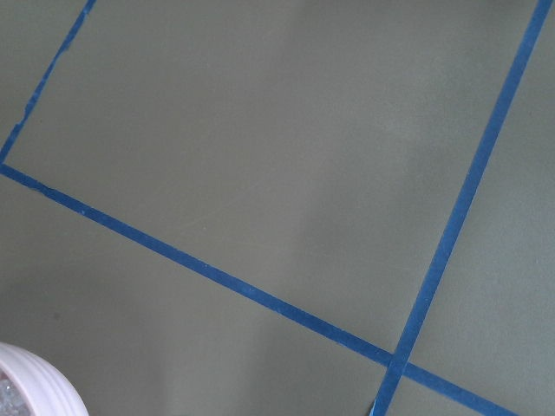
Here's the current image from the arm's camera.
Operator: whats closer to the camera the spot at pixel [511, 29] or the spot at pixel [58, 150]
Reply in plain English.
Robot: When the spot at pixel [511, 29] and the spot at pixel [58, 150] are compared by distance to the camera, the closer is the spot at pixel [511, 29].
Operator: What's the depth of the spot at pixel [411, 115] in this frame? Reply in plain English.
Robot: The depth of the spot at pixel [411, 115] is 318 mm.
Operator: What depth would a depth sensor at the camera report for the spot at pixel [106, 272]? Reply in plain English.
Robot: As far as I can tell, the spot at pixel [106, 272] is 338 mm from the camera.
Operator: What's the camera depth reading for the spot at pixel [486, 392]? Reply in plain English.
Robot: The camera depth at the spot at pixel [486, 392] is 267 mm.
